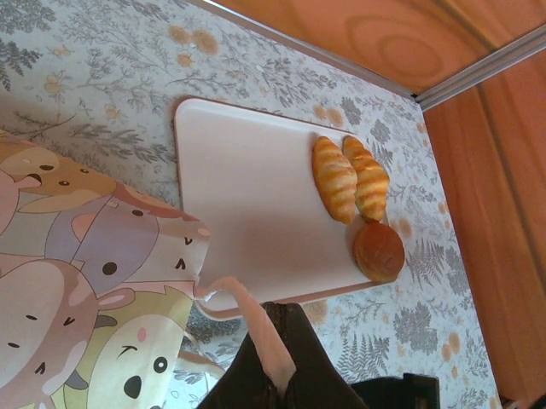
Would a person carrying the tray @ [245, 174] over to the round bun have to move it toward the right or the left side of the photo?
right
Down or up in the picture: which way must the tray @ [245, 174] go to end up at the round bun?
down
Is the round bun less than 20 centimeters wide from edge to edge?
Yes.
